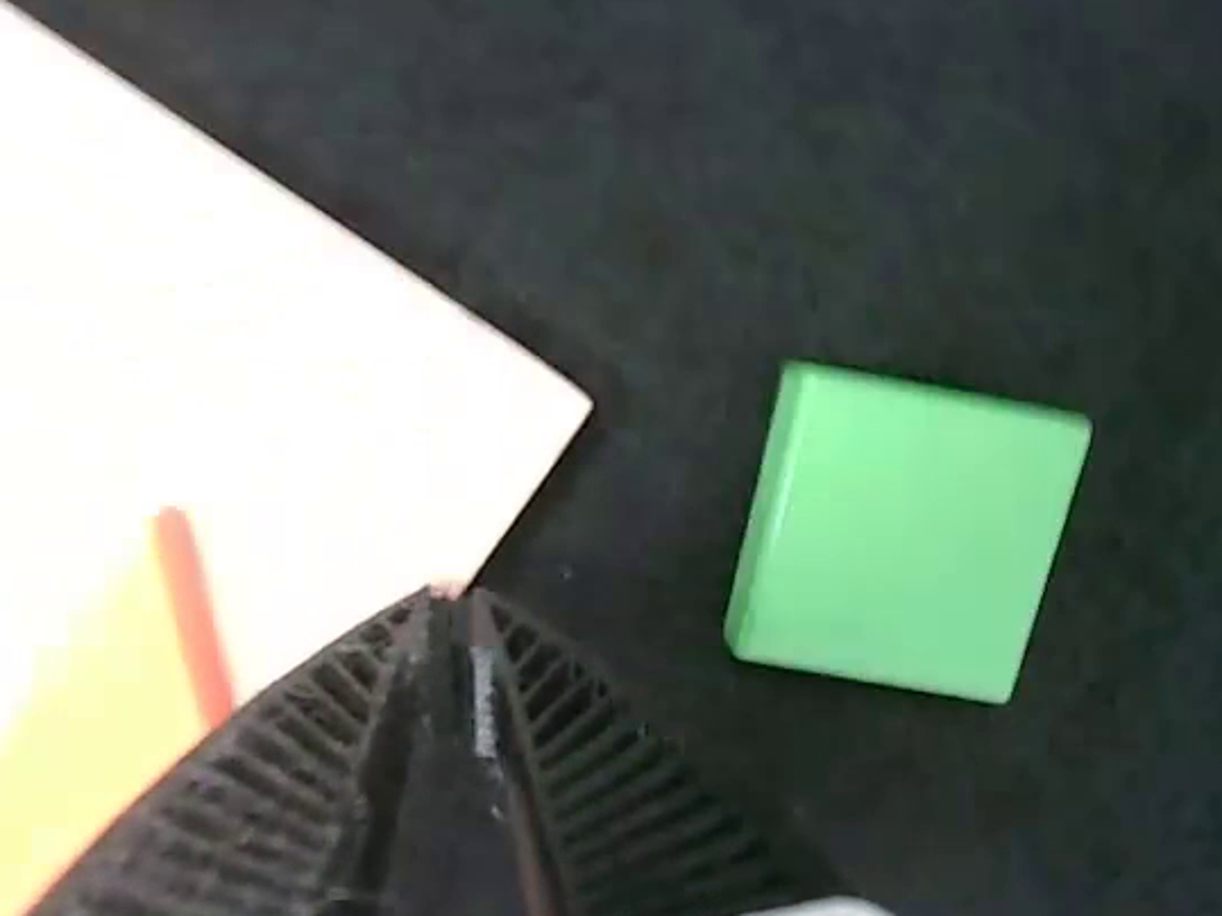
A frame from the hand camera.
Input: What would you say the width of the green square is in centimetres?
Output: 3.7 centimeters
